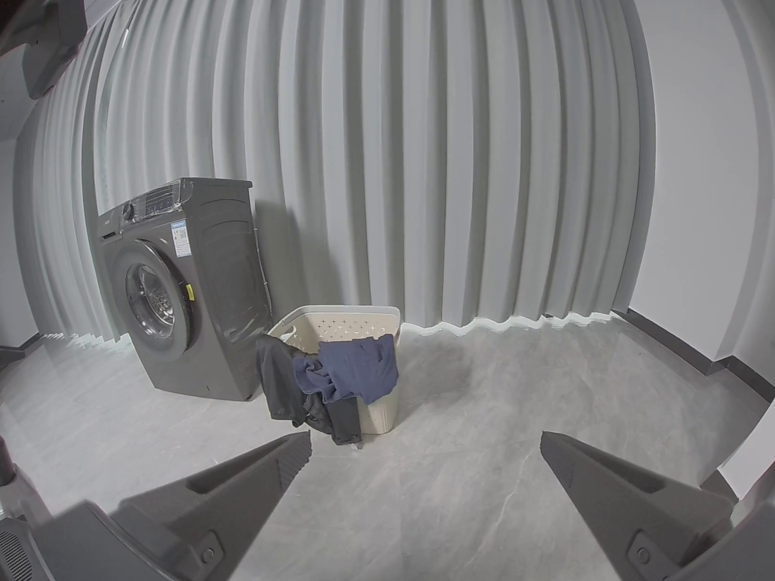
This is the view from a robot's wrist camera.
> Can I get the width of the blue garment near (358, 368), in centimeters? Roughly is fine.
13 centimeters
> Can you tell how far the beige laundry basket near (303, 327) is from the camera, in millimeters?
836 millimeters
